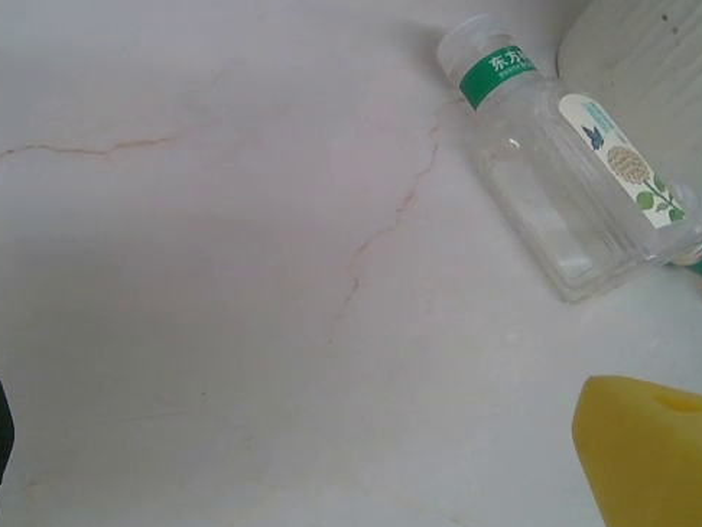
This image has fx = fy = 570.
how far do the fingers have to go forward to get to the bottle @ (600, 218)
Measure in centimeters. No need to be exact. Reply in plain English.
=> Depth-wise, along the approach, the bottle @ (600, 218) lies in front of the fingers by 16 centimeters.
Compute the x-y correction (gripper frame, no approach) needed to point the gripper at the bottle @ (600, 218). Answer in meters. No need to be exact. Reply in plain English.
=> To line the gripper up with the bottle @ (600, 218) in its own frame, it should move 0.14 meters right and 0.05 meters down.
